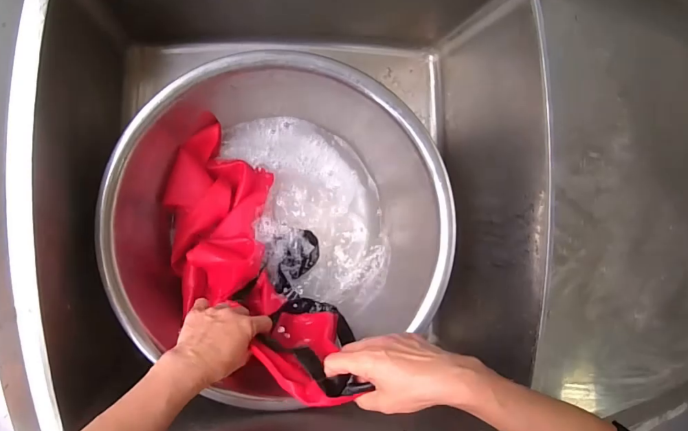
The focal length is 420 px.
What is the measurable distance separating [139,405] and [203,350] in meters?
0.09

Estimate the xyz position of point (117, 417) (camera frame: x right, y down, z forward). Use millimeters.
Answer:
(-177, 160, 272)

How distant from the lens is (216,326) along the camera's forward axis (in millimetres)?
396

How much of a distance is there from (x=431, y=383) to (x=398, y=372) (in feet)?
0.10

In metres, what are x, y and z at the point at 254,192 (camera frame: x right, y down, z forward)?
(-0.124, -0.031, 0.577)

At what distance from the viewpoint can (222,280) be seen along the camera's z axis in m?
0.53

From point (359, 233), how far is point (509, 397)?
14.11 inches

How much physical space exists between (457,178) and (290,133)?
25.8 centimetres

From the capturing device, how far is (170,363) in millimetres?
343

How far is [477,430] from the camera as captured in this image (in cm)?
41.2

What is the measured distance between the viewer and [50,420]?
0.31 m

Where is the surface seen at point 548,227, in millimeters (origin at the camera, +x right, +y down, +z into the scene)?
(214, 11, 405)

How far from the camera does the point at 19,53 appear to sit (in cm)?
28.5

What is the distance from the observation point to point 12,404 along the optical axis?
29.1 cm

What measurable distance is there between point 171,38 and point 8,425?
1.823 ft

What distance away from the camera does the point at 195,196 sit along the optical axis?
54.2cm

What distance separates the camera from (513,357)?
458mm

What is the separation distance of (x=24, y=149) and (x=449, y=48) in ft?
1.90
